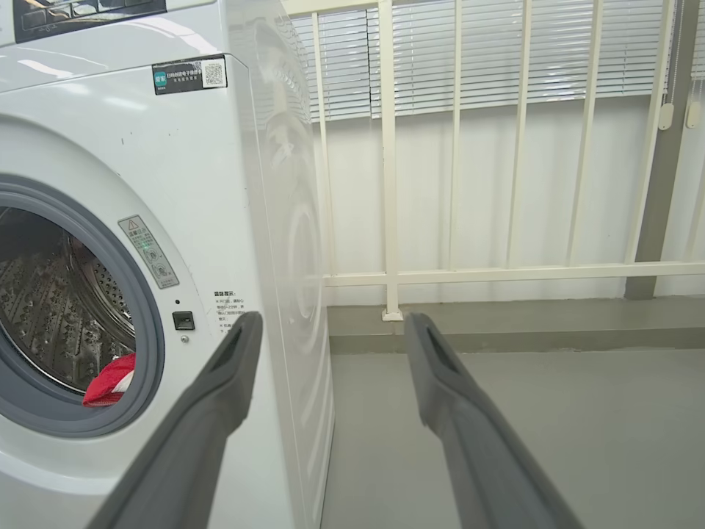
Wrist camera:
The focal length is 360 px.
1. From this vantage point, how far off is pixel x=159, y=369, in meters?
It's 0.390m away.
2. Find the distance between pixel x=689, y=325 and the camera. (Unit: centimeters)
Around 113.0cm.
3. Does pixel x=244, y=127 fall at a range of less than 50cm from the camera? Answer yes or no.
Yes
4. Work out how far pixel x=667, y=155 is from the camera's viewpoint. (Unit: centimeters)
113.4cm, roughly.
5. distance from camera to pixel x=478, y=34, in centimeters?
I'd estimate 105.0cm.
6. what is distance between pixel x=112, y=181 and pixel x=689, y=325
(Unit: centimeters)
Straight line: 151.0cm.
